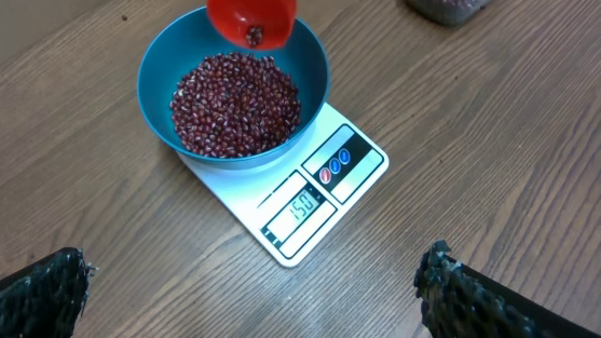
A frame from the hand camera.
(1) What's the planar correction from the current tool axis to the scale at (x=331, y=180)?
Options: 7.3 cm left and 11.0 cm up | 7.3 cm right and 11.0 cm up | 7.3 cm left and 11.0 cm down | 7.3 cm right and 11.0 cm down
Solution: 7.3 cm right and 11.0 cm down
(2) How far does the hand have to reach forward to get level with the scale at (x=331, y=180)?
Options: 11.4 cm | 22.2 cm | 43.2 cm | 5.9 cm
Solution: 22.2 cm
